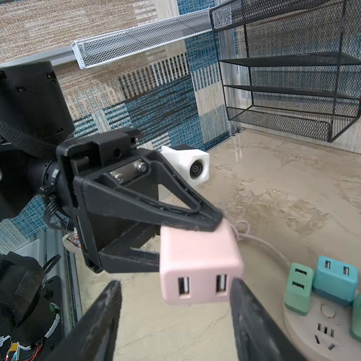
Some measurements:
- how far forward must the claw go to be level with the round power strip at (x=322, y=339)
Roughly is fine.
- 7 centimetres
- Left or right of the gripper: the round power strip at (x=322, y=339)?
- Right
- Give the lateral move that would center the gripper on the pink plug at (x=199, y=269). Roughly is fine.
- Right by 1 centimetre
- Along the hand's up/down axis, how far is the round power strip at (x=322, y=339) from the gripper's pointing line? Roughly is fine.
- Down by 18 centimetres
